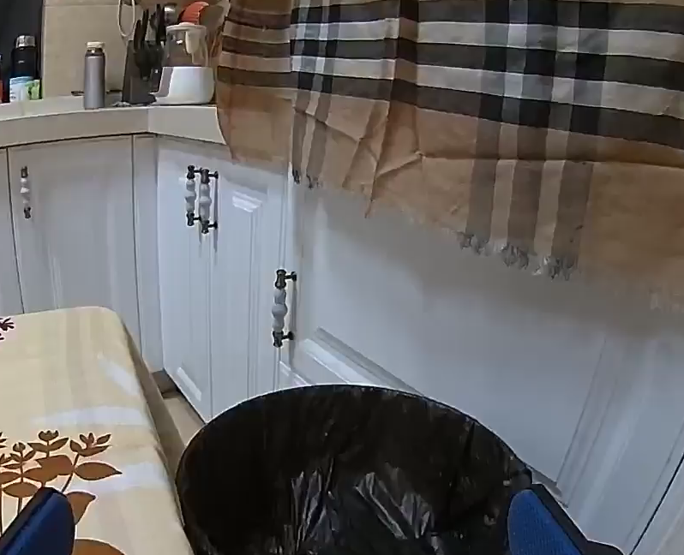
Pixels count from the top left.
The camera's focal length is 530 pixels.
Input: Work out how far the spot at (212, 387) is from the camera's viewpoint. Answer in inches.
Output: 43.7 inches
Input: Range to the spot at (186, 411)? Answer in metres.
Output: 1.313 metres
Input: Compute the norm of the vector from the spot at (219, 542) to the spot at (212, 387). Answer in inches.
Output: 28.3 inches
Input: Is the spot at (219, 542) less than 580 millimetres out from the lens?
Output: yes
